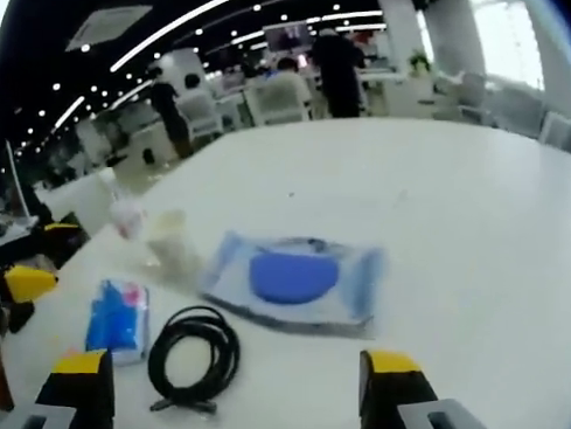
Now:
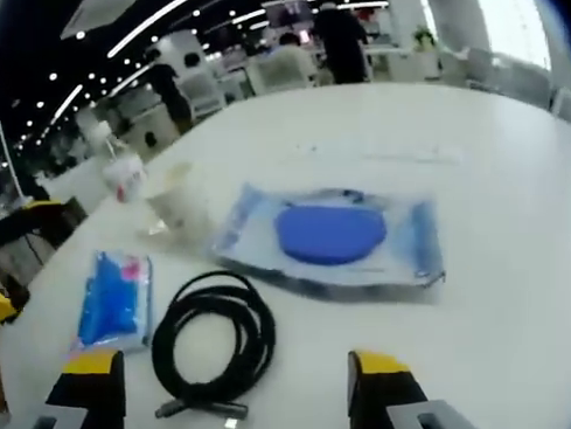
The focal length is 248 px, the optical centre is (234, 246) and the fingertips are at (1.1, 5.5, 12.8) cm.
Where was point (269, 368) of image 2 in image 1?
[235, 378]
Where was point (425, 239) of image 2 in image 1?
[366, 286]
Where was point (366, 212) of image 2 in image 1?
[324, 260]
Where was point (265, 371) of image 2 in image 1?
[232, 379]
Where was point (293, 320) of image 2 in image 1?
[255, 345]
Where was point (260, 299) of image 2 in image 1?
[231, 328]
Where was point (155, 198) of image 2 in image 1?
[153, 242]
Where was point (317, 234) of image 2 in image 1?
[280, 278]
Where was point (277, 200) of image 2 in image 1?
[252, 246]
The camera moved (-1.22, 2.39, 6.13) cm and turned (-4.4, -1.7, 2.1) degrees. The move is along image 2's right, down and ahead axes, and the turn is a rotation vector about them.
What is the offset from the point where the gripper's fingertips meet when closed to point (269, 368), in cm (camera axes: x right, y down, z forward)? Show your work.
In image 1: (235, 378)
Lens distortion: too large to triangulate
Depth by eye: about 15.3 cm
Right of the camera: about 2.4 cm
Down from the camera: about 8.3 cm
From the fingertips = (right, down, depth) - fingertips = (2.4, 8.3, 15.3) - (1.1, 5.5, 12.8) = (1.3, 2.8, 2.5) cm
Between the fingers? no
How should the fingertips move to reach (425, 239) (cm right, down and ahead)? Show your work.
In image 1: (366, 286)
Lens distortion: too large to triangulate
Depth by eye: about 15.0 cm
Right of the camera: about 14.8 cm
Down from the camera: about -0.6 cm
From the fingertips = (right, down, depth) - fingertips = (14.8, -0.6, 15.0) - (1.1, 5.5, 12.8) = (13.7, -6.1, 2.2) cm
Between the fingers? no
